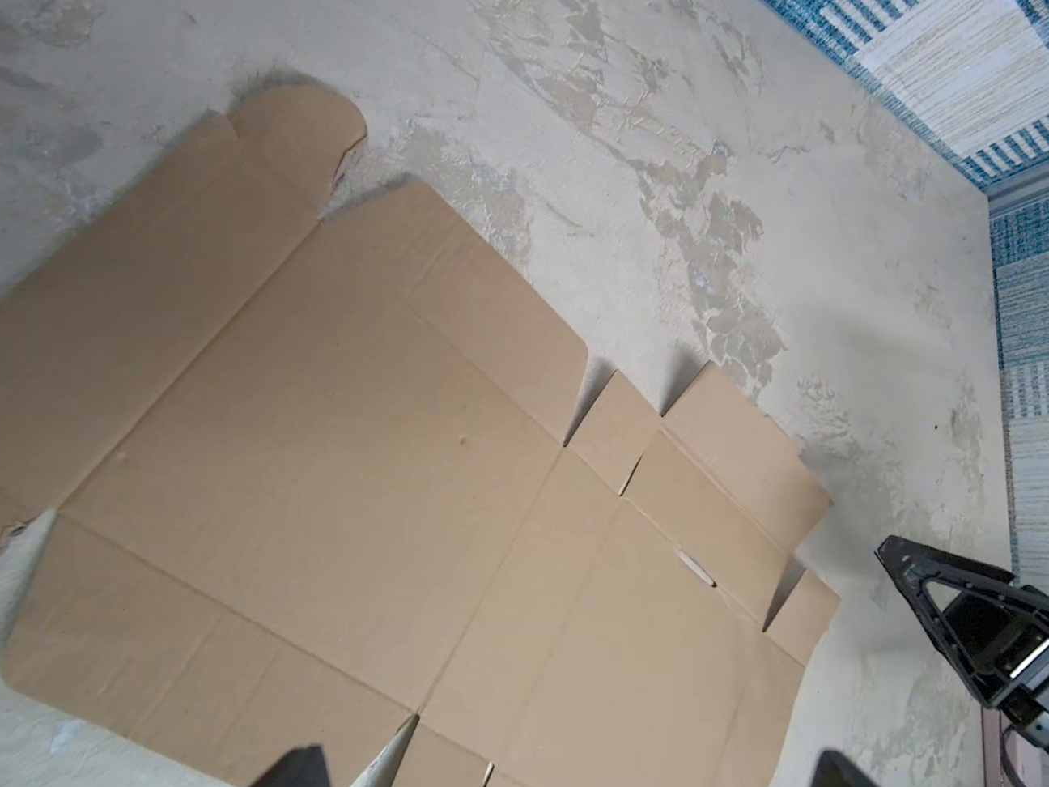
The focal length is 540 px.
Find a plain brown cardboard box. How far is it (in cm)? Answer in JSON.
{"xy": [280, 399], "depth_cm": 22.0}
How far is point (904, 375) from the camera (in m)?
0.52
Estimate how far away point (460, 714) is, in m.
0.25
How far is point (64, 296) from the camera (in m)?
0.19
